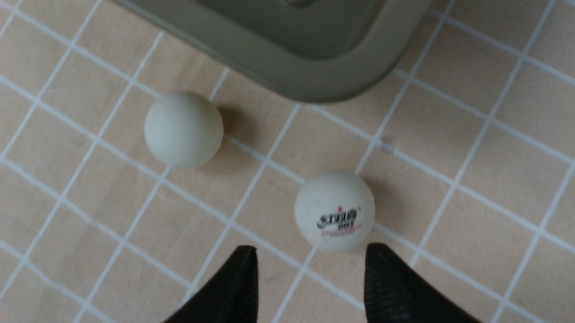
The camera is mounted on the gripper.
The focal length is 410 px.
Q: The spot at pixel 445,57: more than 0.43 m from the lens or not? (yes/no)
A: No.
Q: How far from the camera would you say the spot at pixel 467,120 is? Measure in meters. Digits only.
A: 0.222
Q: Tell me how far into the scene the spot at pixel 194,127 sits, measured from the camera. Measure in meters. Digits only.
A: 0.203
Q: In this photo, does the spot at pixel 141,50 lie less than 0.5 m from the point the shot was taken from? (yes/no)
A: Yes.
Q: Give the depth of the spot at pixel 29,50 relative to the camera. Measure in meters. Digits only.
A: 0.256
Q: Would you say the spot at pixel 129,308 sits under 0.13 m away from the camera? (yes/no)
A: No.
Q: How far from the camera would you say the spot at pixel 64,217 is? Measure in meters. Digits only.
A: 0.238
